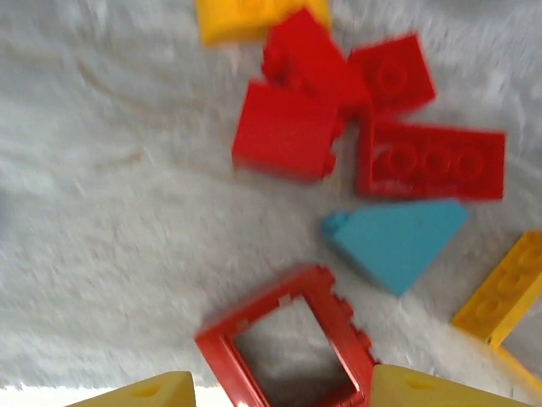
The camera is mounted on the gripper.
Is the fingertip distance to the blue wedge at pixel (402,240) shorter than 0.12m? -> yes
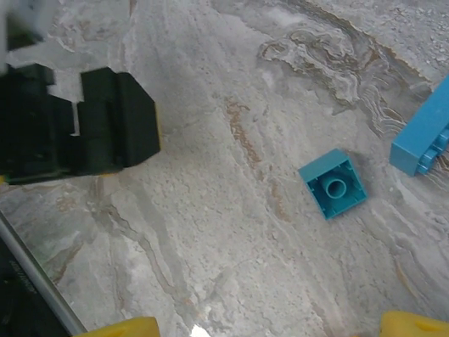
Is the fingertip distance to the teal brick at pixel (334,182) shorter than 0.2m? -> yes
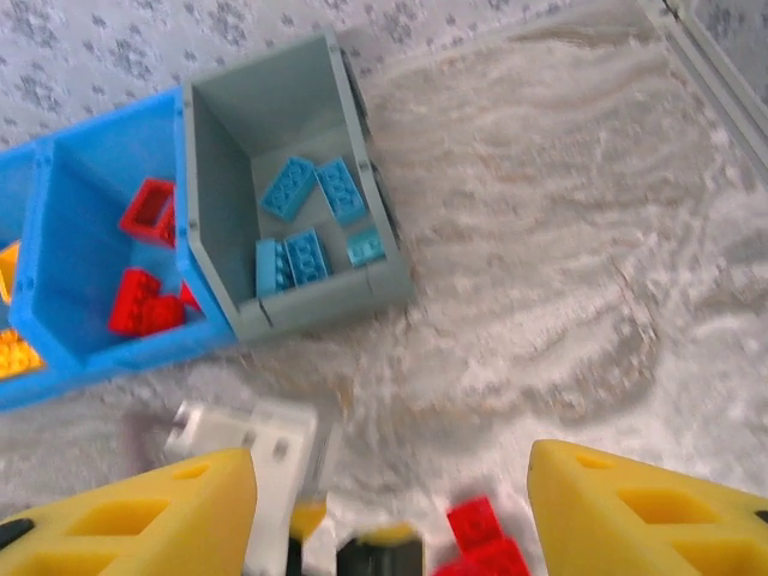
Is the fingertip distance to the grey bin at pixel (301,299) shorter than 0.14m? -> no
